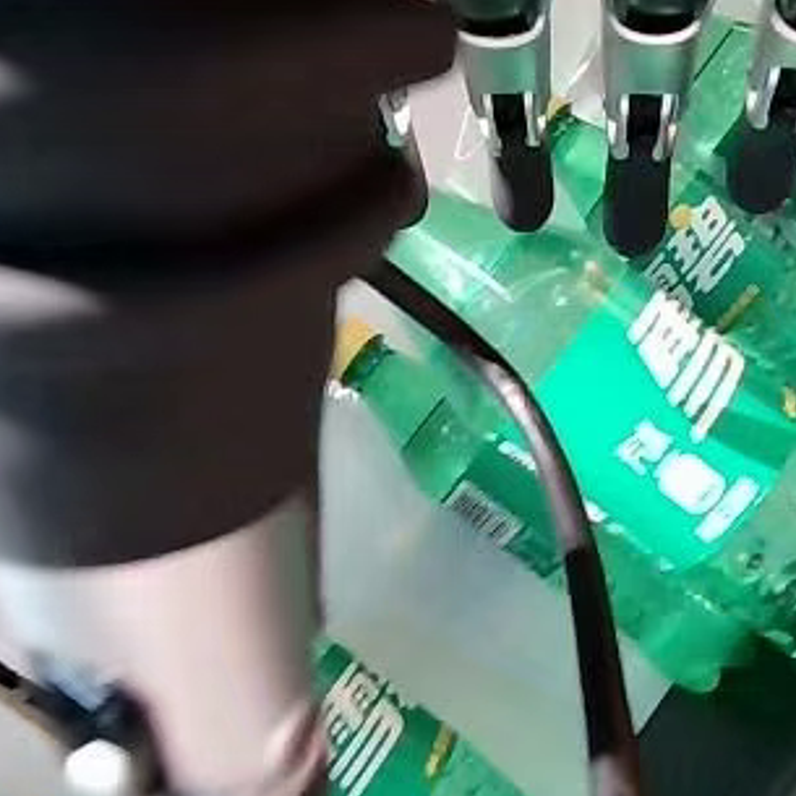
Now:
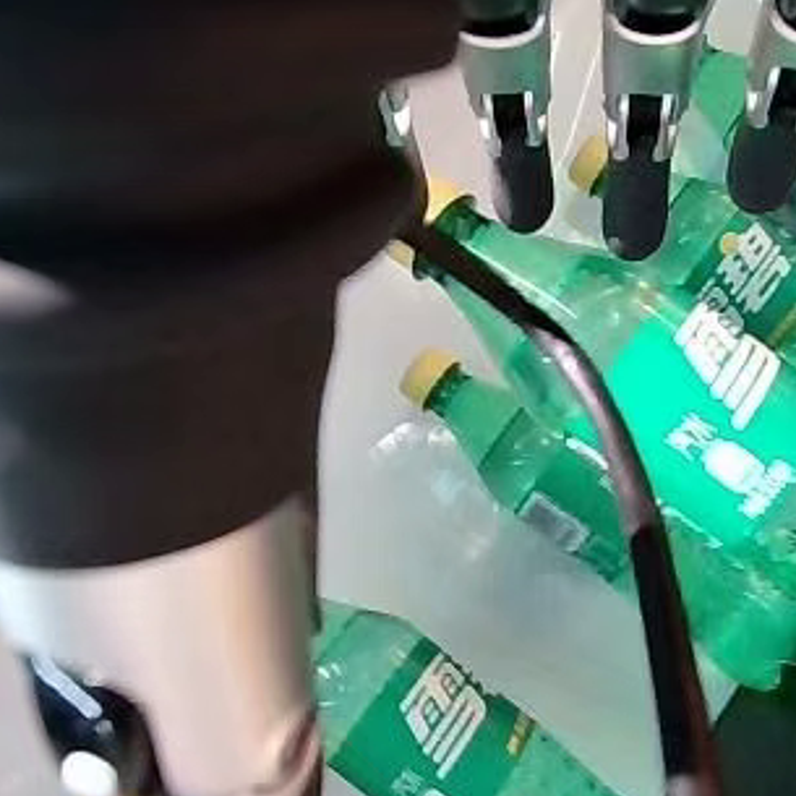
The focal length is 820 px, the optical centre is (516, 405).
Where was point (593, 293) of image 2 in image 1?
[534, 274]
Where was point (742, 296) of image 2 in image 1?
[693, 274]
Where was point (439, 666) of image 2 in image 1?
[351, 679]
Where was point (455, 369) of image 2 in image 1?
[377, 341]
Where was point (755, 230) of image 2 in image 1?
[709, 204]
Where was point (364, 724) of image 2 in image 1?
hidden
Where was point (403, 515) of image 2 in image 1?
hidden
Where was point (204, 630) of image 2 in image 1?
on the gripper
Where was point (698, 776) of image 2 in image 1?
on the gripper
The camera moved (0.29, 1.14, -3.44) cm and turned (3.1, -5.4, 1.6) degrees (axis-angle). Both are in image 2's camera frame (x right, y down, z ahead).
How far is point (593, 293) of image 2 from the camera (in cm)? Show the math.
Match in image 1: (534, 274)
Lens distortion: small
Without the rotation = (534, 274) rotated by (-3.1, 5.4, -1.6) degrees = (608, 317)
Disparity in y = 317 − 293 = 24 px
Pixels from centre = 317 − 405 = -88 px
Depth = (focal length × move down − pixels from centre × move ahead) / disparity = (820 × 1.14 − (-88) × (-3.44)) / 24 = (934.8 − 302.72) / 24 = 632.08 / 24 = 26.3 cm
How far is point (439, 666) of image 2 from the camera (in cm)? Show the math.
Match in image 1: (351, 679)
Lens distortion: small
Without the rotation = (351, 679) rotated by (-3.1, 5.4, -1.6) degrees = (436, 729)
Disparity in y = 729 − 666 = 63 px
Pixels from centre = 729 − 405 = 324 px
Depth = (focal length × move down − pixels from centre × move ahead) / disparity = (820 × 1.14 − 324 × (-3.44)) / 63 = (934.8 − (-1114.56)) / 63 = 2049.36 / 63 = 32.5 cm
